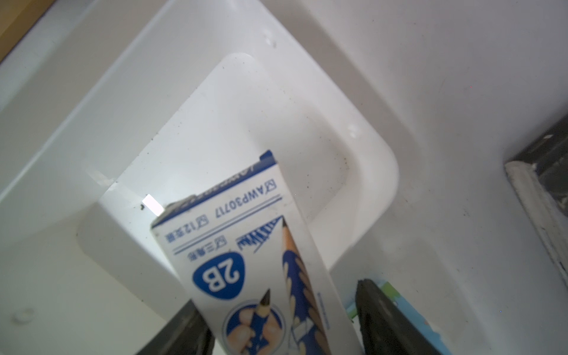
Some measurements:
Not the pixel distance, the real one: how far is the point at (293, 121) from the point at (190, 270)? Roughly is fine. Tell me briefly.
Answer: They're about 0.11 m apart.
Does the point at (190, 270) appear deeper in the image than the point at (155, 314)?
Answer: No
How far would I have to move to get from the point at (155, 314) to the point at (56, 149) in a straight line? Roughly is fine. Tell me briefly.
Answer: About 0.12 m apart.
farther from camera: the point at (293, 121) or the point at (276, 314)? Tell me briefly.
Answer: The point at (293, 121) is further away.
